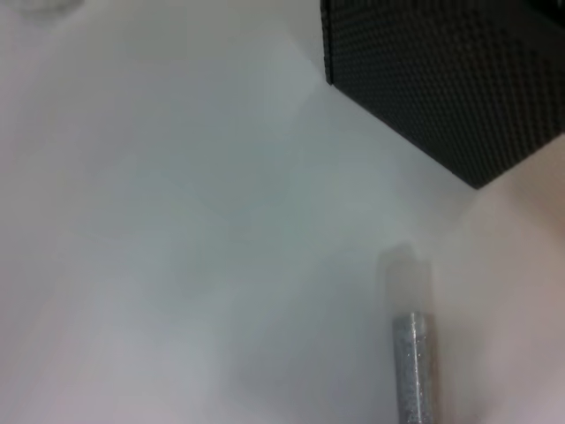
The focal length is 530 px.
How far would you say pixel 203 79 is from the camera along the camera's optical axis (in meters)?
0.212

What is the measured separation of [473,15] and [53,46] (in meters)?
0.176

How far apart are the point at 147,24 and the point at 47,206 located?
83 mm

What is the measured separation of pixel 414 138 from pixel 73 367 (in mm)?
152

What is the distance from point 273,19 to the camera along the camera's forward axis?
0.212 meters

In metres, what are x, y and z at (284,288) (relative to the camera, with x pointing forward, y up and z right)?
(0.198, -0.028, -0.001)

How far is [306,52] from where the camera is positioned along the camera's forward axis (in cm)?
20.9

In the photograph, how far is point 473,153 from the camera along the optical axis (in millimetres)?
170

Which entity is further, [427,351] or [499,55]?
[427,351]

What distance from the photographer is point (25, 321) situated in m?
0.206

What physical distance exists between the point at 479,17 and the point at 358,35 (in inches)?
1.95

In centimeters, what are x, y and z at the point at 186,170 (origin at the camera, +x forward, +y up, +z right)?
(20.8, 1.7, -4.0)

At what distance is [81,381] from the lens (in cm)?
20.1

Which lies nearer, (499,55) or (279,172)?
(499,55)

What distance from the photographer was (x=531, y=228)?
19.3 centimetres

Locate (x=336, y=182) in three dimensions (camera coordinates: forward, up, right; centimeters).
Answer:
(20.2, 1.2, 1.8)

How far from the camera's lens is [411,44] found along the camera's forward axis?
136 mm

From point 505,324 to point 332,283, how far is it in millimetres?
62

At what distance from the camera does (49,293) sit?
0.206 metres

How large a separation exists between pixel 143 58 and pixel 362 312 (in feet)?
0.431
